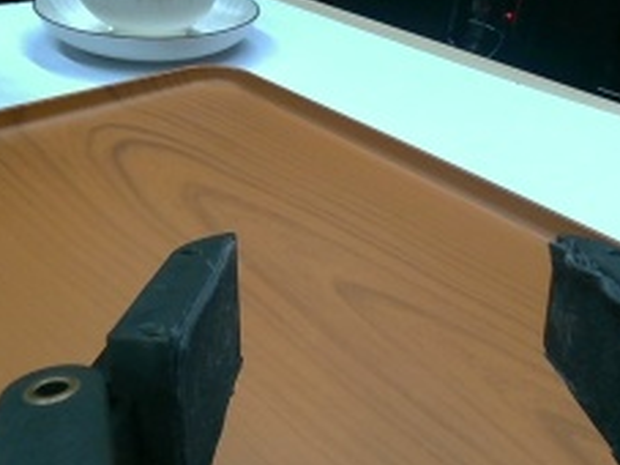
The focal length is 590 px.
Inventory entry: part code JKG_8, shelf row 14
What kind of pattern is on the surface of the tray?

Wood grain

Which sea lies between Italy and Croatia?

The Adriatic Sea

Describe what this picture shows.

Two dark gripper fingers are held over a brown tray on a white surface, with a white dish on a saucer behind it.

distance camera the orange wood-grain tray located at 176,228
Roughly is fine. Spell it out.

twenty-nine centimetres

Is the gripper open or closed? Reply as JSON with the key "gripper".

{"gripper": "open"}

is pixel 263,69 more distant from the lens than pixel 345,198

yep

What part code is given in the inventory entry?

The part code is JKG_8.

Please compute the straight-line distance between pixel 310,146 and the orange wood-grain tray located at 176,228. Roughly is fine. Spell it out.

eleven centimetres

